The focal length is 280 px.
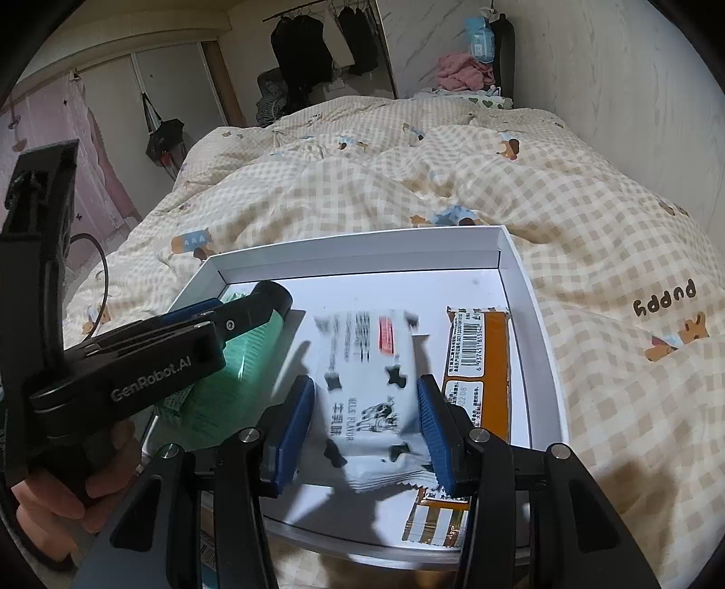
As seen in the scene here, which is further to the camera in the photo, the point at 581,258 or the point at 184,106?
the point at 184,106

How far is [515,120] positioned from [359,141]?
1.684 ft

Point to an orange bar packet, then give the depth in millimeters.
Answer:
[480,354], 133 millimeters

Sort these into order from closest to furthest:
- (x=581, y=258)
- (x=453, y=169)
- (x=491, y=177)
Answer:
(x=581, y=258) → (x=491, y=177) → (x=453, y=169)

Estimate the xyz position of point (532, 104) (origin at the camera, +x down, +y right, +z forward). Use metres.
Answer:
(-0.904, 0.736, 0.818)

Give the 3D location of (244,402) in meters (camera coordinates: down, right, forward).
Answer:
(0.053, -0.070, 0.144)

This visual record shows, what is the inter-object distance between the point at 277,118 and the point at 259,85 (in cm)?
62.2

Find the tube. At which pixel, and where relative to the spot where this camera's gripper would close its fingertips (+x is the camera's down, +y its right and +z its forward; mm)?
(254, 344), offset (-15, -70, 33)

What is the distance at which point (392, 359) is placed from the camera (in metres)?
0.120

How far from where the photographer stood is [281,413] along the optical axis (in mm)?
87

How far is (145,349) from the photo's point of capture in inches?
2.77

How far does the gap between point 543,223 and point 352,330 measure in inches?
6.51

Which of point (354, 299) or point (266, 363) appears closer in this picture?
point (266, 363)

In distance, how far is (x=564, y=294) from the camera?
152 mm

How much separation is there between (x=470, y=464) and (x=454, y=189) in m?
0.247

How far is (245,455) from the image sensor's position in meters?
0.065

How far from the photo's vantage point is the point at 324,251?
0.218 metres

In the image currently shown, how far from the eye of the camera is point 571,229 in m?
0.156

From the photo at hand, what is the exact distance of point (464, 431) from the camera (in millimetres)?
78
